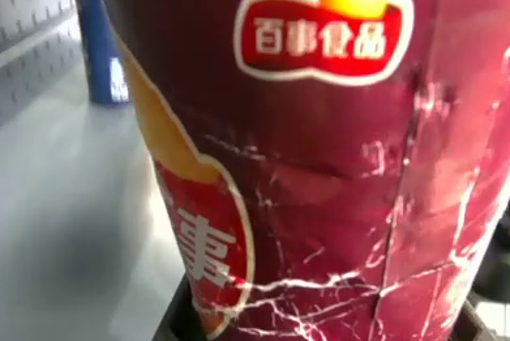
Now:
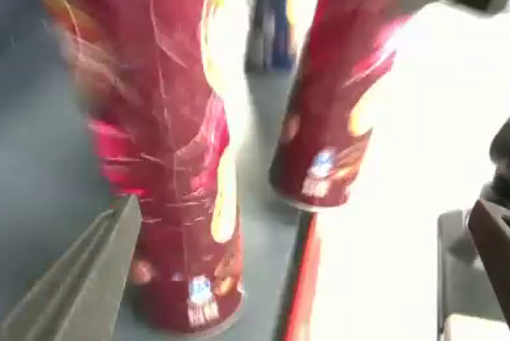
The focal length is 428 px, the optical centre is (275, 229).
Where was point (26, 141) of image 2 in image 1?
out of view
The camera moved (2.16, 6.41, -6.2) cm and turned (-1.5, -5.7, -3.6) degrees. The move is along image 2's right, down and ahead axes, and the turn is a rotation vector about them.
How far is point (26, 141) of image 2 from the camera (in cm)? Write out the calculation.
Match in image 1: out of view, so can't triangulate
Depth ≈ 37.5 cm
